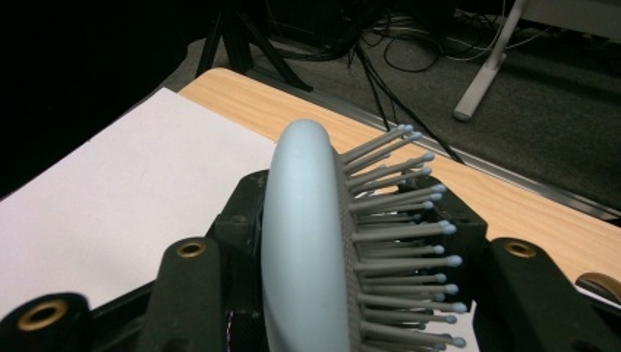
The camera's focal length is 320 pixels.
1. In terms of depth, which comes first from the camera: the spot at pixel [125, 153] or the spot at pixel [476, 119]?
the spot at pixel [125, 153]
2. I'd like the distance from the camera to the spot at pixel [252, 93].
about 0.46 meters
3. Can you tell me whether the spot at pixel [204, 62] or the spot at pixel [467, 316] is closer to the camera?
the spot at pixel [467, 316]
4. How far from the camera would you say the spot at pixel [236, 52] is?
about 1.39 meters
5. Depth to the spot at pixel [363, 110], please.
about 1.31 meters
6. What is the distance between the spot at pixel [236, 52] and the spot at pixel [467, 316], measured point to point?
about 1.38 meters
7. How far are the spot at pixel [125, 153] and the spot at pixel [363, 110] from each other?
about 1.06 meters
